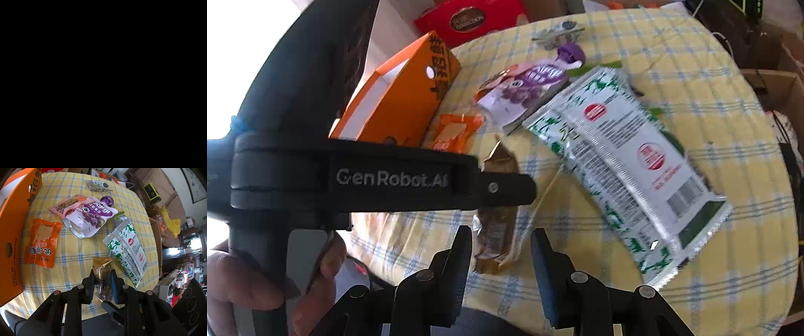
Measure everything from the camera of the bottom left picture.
**Question:** How far away from the viewer does the checked tablecloth at pixel (72, 266) sit? Roughly is fine.
**Answer:** About 12 cm

**Question:** i need the depth for the green-white packet at pixel (128, 250)
Roughly is fine.
**Answer:** About 13 cm

**Question:** From the green-white packet at pixel (128, 250), how far is the orange pouch at pixel (42, 244)? Roughly is fine.
**Answer:** About 14 cm

